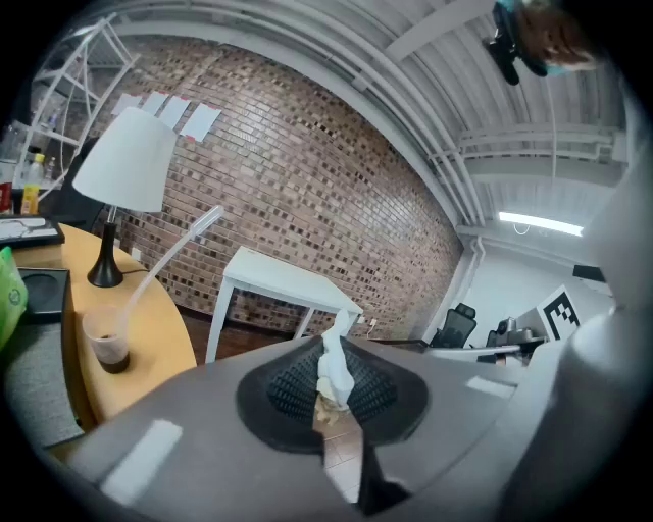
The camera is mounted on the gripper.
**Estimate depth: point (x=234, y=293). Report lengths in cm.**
Approx. 114.1 centimetres

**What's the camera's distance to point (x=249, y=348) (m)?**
Approx. 1.102 metres

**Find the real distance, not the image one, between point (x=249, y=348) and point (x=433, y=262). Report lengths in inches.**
Approx. 107.7 inches

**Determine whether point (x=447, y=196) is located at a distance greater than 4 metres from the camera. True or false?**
False

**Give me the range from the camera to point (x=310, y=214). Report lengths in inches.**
Approx. 49.1 inches

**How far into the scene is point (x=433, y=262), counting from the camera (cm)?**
Approx. 224.0 centimetres

